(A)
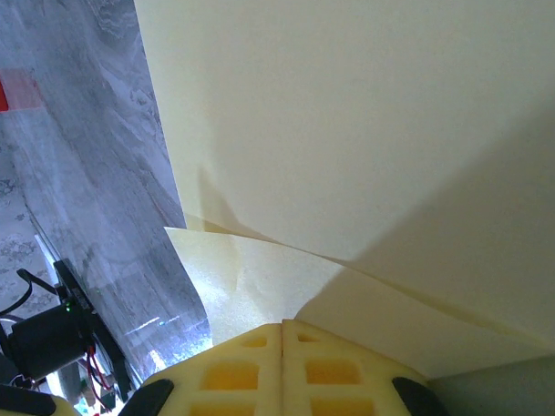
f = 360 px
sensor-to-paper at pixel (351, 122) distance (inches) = 2.4
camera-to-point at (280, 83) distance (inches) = 2.7
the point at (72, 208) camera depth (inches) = 11.0
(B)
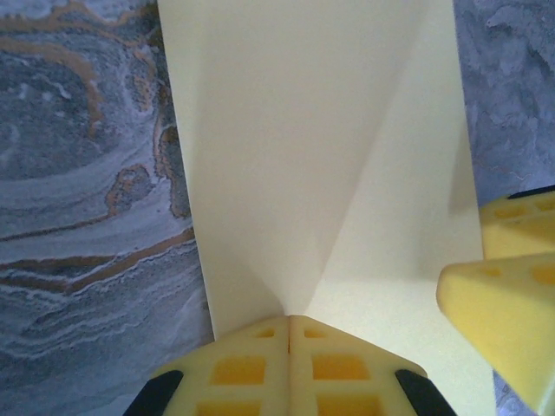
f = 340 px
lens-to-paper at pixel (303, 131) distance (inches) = 3.3
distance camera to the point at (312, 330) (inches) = 3.2
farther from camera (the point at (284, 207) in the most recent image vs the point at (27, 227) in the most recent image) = point at (284, 207) in the most recent image
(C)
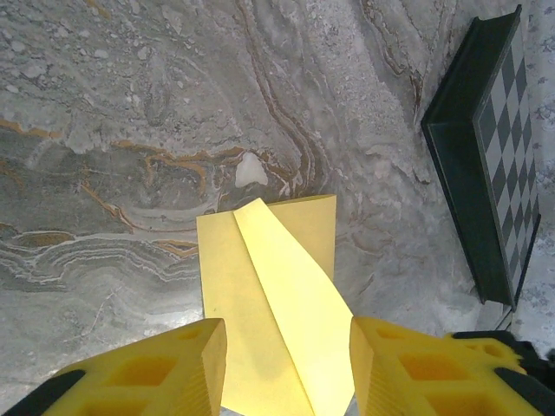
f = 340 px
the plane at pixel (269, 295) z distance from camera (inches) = 7.5
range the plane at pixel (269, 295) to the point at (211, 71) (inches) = 4.7
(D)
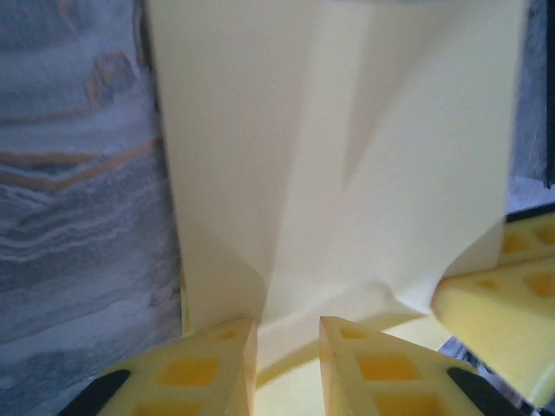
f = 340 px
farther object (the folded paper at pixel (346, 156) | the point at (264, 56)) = folded paper at pixel (346, 156)
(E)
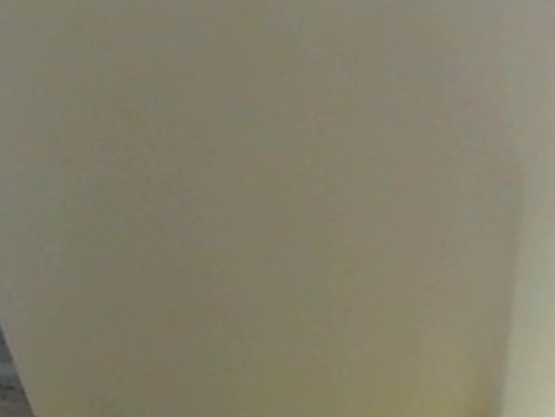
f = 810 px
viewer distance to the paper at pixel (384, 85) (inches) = 3.0
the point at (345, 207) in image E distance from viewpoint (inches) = 3.2
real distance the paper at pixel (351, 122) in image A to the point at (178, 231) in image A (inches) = 2.9
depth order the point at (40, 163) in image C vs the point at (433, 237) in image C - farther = point at (433, 237) in image C
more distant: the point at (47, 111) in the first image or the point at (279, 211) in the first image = point at (47, 111) in the first image
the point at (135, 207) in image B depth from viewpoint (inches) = 2.6
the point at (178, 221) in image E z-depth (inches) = 3.0
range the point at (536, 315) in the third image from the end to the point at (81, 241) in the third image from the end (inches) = 31.3
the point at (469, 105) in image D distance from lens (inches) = 4.2
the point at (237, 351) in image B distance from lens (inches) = 2.8
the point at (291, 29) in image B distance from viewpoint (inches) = 3.1
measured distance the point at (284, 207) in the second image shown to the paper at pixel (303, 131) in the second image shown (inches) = 0.8
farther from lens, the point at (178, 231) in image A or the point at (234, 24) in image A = point at (178, 231) in image A
